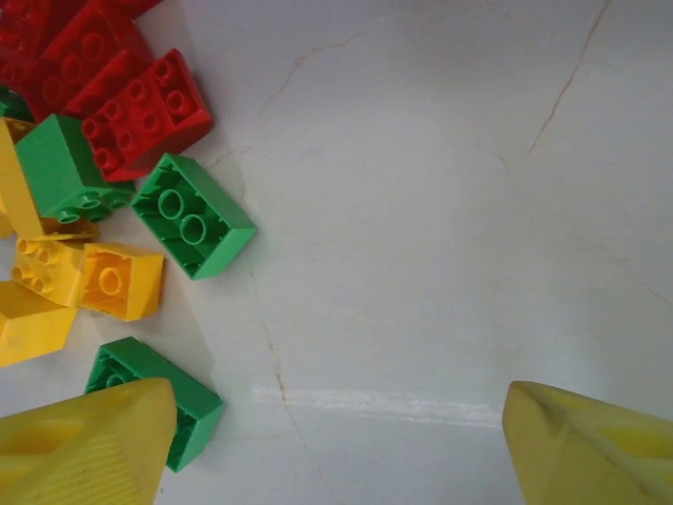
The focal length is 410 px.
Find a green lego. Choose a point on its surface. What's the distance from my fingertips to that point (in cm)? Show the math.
Where the fingertips would meet: pixel (340, 400), depth ~ 9.4 cm
Green lego: pixel (202, 226), depth ~ 18.3 cm
Forward = object depth - fingertip depth = 18.3 - 9.4 = 8.9 cm
Right of the fingertips ~ -6.0 cm
Down from the fingertips ~ -4.5 cm
Total distance = sqrt(forward**2 + right**2 + down**2) = sqrt(8.9**2 + (-6.0)**2 + (-4.5)**2) = 11.6 cm
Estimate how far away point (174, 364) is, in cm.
21.1
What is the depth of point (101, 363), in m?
0.199
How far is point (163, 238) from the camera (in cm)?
18.1
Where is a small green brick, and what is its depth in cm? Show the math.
Position in the image: (70, 189)
Edge pixels: (35, 203), (92, 155)
Apparent size = sqrt((92 - 35)**2 + (203 - 155)**2) = 75 px
Real size ~ 3.6 cm
Distance = focal length * real size / apparent size = 410 * 3.6 / 75 = 19.7 cm
